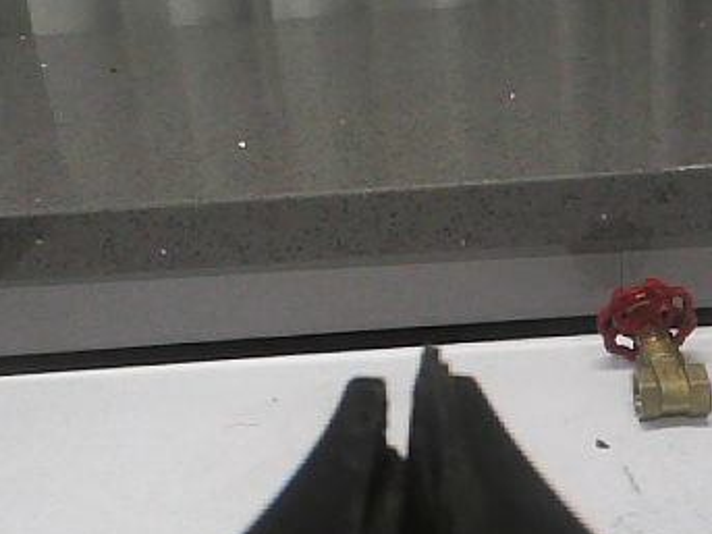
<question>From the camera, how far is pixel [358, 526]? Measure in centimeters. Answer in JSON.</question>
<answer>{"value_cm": 8.6}</answer>
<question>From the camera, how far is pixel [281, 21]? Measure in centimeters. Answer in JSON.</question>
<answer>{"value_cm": 114.4}</answer>
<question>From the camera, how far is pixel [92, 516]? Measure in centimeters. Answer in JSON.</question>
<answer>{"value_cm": 46.7}</answer>
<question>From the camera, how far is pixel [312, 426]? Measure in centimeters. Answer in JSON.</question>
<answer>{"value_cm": 51.7}</answer>
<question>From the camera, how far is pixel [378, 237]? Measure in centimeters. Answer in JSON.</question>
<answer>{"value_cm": 56.9}</answer>
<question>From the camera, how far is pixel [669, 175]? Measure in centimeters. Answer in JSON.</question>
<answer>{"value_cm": 54.0}</answer>
